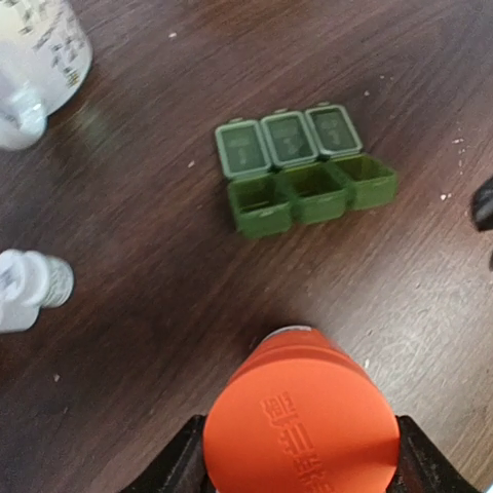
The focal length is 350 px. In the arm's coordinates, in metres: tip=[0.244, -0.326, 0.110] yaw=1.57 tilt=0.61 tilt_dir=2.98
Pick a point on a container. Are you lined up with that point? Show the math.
Container: pixel (313, 199)
Spot straight below the gripper: (300, 436)
Offset right in the picture ≈ 0.012 m
Offset up in the picture ≈ 0.092 m
Picture right, in the arm's axes = (cos(yaw), sin(yaw)) = (cos(1.57), sin(1.57)) = (0.001, 1.000)
Picture up, in the arm's axes = (-sin(yaw), cos(yaw)) = (-1.000, 0.001)
Move = offset right * picture right + offset up * picture up = 0.012 * (0.001, 1.000) + 0.092 * (-1.000, 0.001) = (-0.092, 0.012) m
New position = tip + move = (0.244, -0.326) + (-0.092, 0.012) = (0.152, -0.314) m
Distance to move = sqrt((-0.092)^2 + 0.012^2) = 0.093 m
Lined up (within 0.02 m)? 0.093 >= 0.02, so no
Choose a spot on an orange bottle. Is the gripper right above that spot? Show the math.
Orange bottle: pixel (300, 421)
Spot straight below the gripper: (300, 436)
Offset right in the picture ≈ -0.002 m
Offset up in the picture ≈ 0.009 m
Picture right, in the arm's axes = (cos(yaw), sin(yaw)) = (cos(1.57), sin(1.57)) = (0.001, 1.000)
Picture up, in the arm's axes = (-sin(yaw), cos(yaw)) = (-1.000, 0.001)
Move = offset right * picture right + offset up * picture up = -0.002 * (0.001, 1.000) + 0.009 * (-1.000, 0.001) = (-0.009, -0.002) m
New position = tip + move = (0.244, -0.326) + (-0.009, -0.002) = (0.235, -0.328) m
Distance to move = sqrt((-0.009)^2 + (-0.002)^2) = 0.009 m
Lined up (within 0.02 m)? 0.009 < 0.02, so yes
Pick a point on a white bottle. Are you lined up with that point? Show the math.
White bottle: pixel (26, 277)
Spot straight below the gripper: (300, 436)
Offset right in the picture ≈ -0.130 m
Offset up in the picture ≈ 0.048 m
Picture right, in the arm's axes = (cos(yaw), sin(yaw)) = (cos(1.57), sin(1.57)) = (0.001, 1.000)
Picture up, in the arm's axes = (-sin(yaw), cos(yaw)) = (-1.000, 0.001)
Move = offset right * picture right + offset up * picture up = -0.130 * (0.001, 1.000) + 0.048 * (-1.000, 0.001) = (-0.048, -0.130) m
New position = tip + move = (0.244, -0.326) + (-0.048, -0.130) = (0.196, -0.456) m
Distance to move = sqrt((-0.048)^2 + (-0.130)^2) = 0.139 m
Lined up (within 0.02 m)? 0.139 >= 0.02, so no
